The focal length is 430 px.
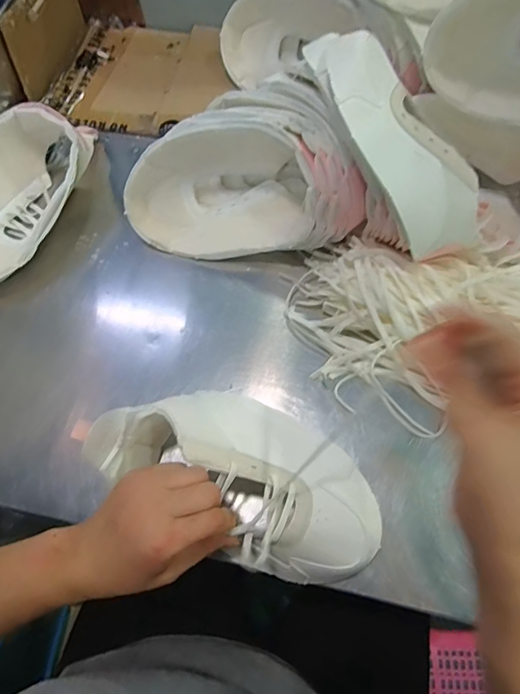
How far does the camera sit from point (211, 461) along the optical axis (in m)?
0.342

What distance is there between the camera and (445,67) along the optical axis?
1.384 ft

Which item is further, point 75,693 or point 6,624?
point 6,624

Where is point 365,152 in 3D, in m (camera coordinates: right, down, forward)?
(0.092, -0.170, 0.379)

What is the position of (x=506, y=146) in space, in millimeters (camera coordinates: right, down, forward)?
(248, -202, 435)

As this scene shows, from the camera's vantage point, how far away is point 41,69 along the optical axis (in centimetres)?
61.7

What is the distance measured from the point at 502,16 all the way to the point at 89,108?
20.32 inches

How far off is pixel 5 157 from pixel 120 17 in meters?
0.344

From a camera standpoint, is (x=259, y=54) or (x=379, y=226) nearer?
(x=379, y=226)

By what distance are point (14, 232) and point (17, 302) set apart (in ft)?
0.340

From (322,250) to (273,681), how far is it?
1.402ft

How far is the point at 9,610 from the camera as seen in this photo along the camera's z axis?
0.292 m

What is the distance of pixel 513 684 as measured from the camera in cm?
22.0

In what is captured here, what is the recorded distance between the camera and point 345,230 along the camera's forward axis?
1.527 ft

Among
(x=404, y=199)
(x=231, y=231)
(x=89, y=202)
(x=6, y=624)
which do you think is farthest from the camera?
(x=89, y=202)

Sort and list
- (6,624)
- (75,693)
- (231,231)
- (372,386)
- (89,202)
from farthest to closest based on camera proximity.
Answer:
(89,202) → (231,231) → (372,386) → (6,624) → (75,693)

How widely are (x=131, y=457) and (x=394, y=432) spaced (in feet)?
0.805

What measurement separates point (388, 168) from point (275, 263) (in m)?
0.164

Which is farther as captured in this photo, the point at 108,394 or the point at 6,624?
the point at 108,394

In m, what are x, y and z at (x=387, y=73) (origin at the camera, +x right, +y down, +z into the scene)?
(0.115, -0.246, 0.390)

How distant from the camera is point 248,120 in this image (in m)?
0.433

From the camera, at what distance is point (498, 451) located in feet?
0.715

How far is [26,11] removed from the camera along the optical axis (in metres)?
0.575
